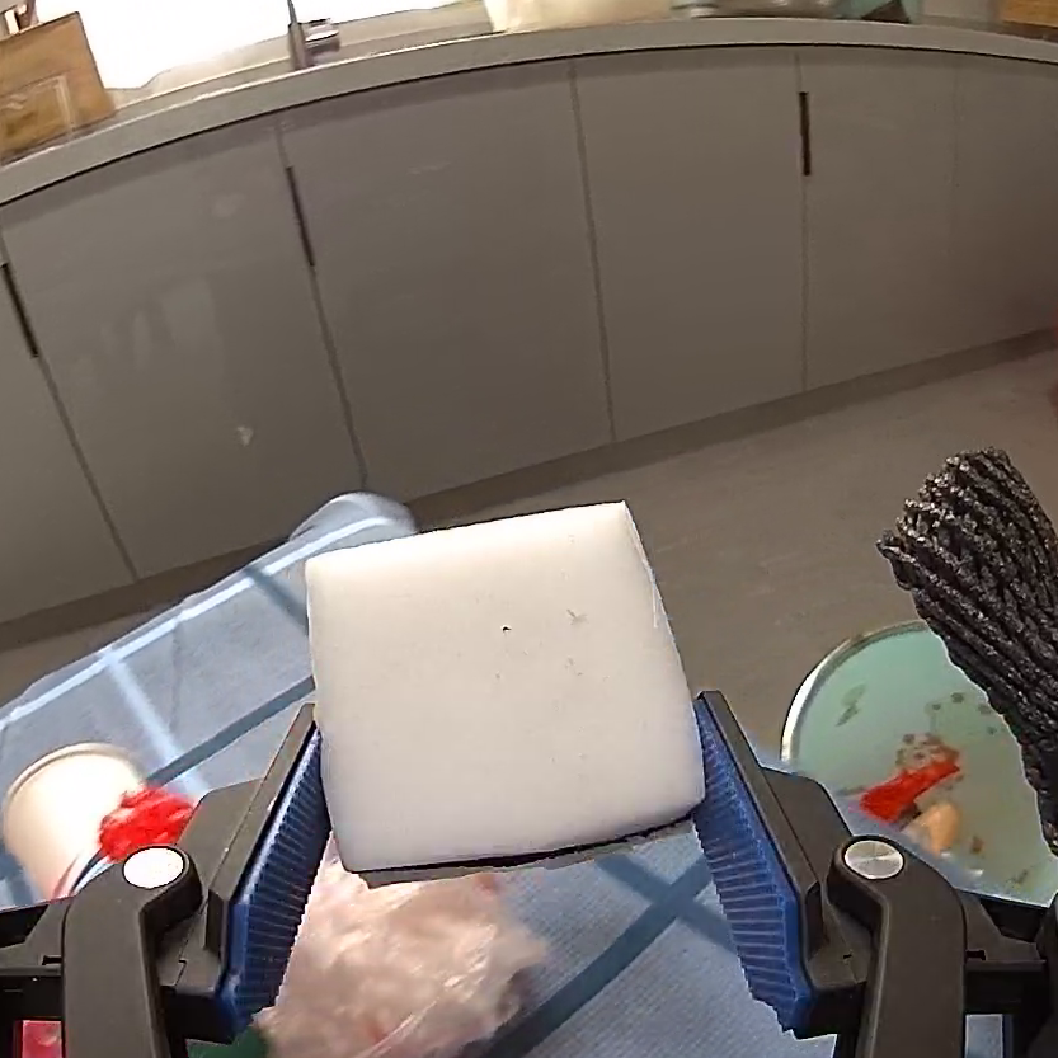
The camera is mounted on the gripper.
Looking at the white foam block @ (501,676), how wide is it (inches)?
about 2.2 in
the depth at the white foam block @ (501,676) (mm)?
about 114 mm
